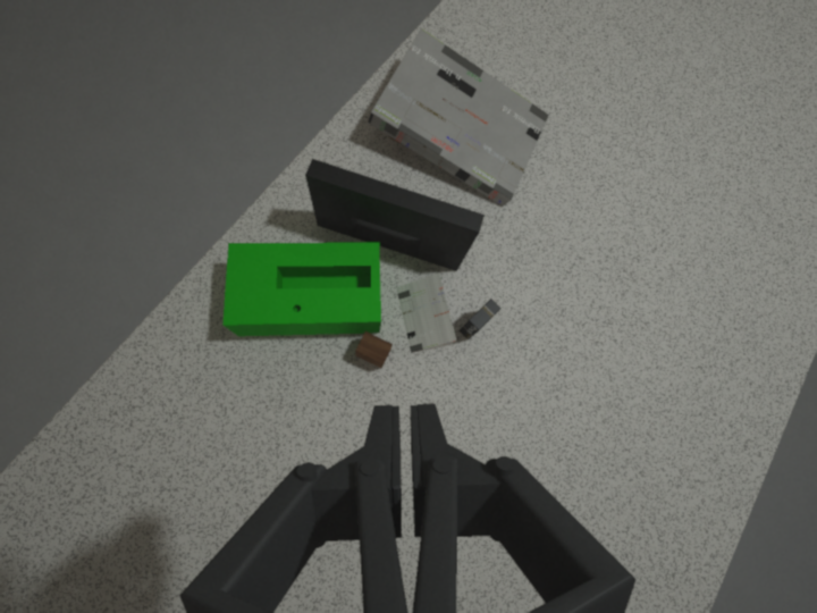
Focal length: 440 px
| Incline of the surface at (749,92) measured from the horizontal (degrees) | 0 |
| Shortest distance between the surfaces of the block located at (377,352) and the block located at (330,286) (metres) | 0.005 |
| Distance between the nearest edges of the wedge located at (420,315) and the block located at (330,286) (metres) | 0.021 |
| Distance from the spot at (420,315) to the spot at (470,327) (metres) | 0.063 |
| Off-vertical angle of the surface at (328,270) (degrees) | 3 |
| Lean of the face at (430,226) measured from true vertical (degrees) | 0 |
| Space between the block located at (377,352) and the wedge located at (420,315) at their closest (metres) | 0.022 |
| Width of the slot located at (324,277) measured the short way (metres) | 0.025 |
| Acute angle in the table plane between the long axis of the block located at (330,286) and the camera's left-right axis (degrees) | 3 |
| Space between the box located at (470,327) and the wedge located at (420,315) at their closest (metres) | 0.011 |
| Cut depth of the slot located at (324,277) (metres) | 0.033 |
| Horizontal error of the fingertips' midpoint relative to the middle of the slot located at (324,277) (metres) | 0.164 |
